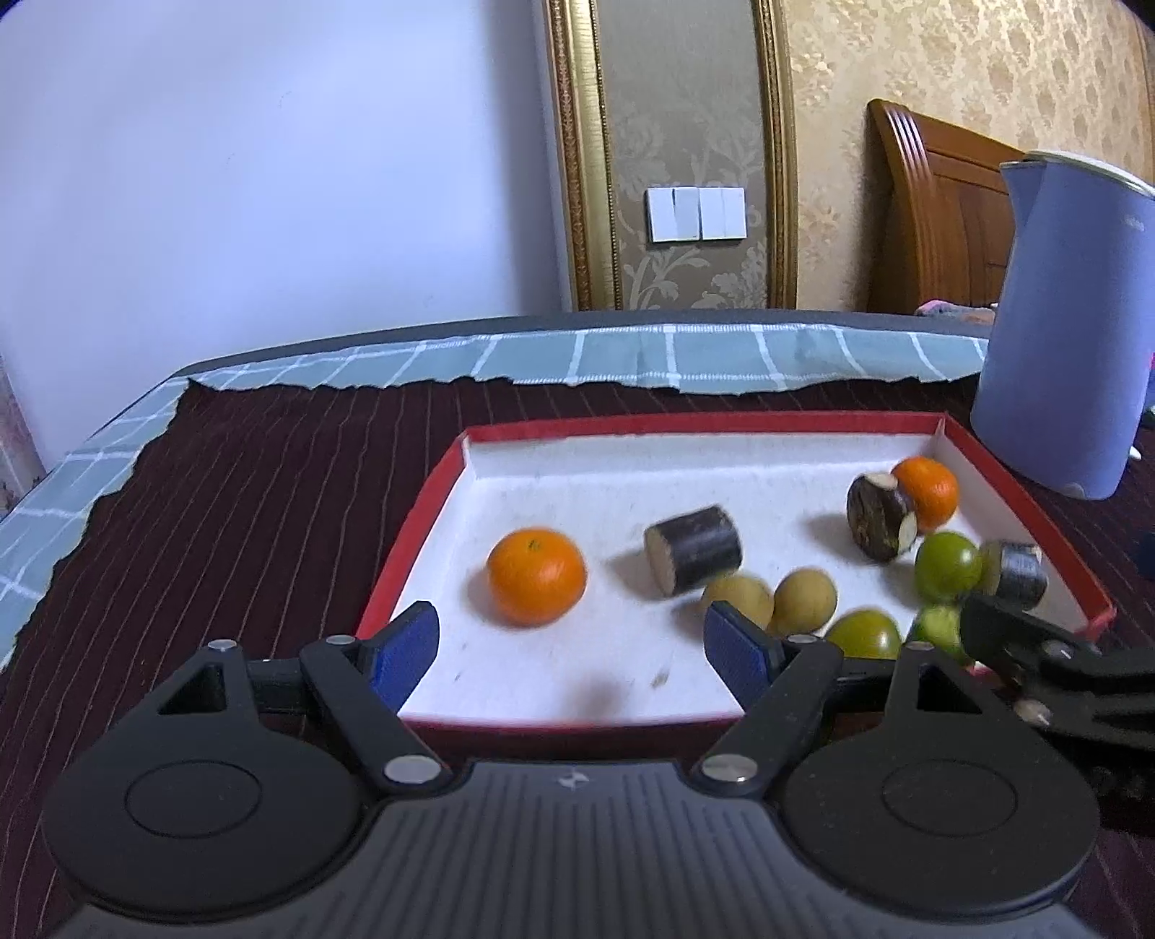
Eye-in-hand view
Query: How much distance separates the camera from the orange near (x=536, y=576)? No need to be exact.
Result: Close to 22 centimetres.
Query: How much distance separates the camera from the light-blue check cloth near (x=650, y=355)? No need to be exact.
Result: Close to 49 centimetres.
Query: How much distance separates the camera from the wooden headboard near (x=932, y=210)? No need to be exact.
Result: Close to 78 centimetres.
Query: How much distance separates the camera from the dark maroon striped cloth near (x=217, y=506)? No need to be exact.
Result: Close to 34 centimetres.
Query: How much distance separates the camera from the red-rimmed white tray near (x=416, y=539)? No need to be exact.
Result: Close to 24 centimetres.
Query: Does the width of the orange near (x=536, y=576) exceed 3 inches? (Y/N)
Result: N
